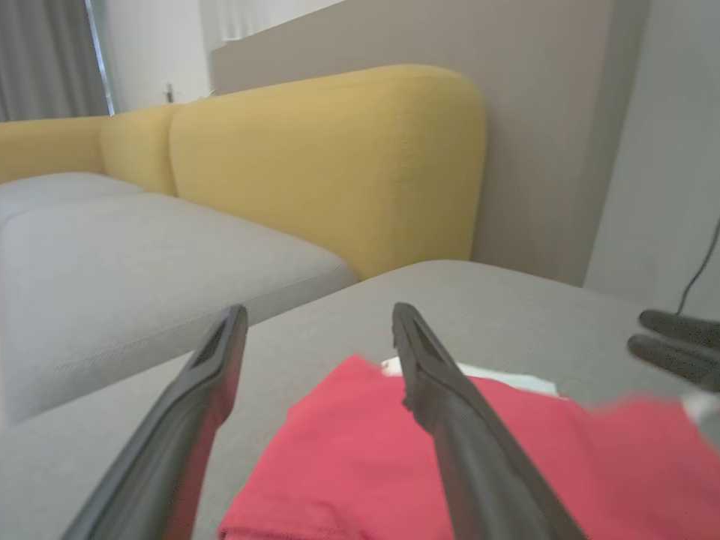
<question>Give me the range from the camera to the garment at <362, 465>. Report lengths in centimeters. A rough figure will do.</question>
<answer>19cm</answer>
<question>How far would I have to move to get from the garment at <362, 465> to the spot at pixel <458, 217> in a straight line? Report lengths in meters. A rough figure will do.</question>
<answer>0.69m</answer>
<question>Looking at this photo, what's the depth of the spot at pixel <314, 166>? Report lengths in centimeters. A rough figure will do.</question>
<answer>79cm</answer>
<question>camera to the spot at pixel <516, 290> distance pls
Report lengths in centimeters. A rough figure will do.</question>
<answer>50cm</answer>
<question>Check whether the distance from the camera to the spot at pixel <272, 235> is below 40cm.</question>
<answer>nope</answer>
